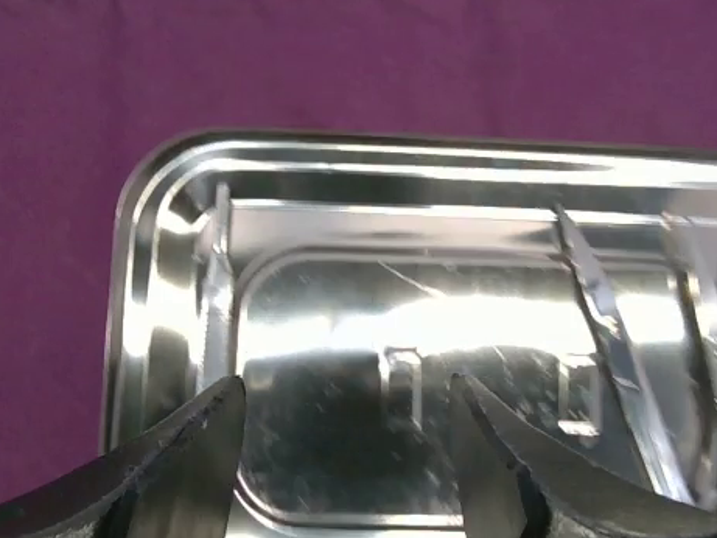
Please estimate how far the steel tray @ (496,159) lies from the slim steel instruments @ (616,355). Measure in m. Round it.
0.08 meters

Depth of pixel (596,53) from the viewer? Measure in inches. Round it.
8 inches

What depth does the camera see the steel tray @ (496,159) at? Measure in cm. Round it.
20 centimeters

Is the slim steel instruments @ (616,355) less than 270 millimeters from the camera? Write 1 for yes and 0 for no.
1

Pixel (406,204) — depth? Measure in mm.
206 millimeters

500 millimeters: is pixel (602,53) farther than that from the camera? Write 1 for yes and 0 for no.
0

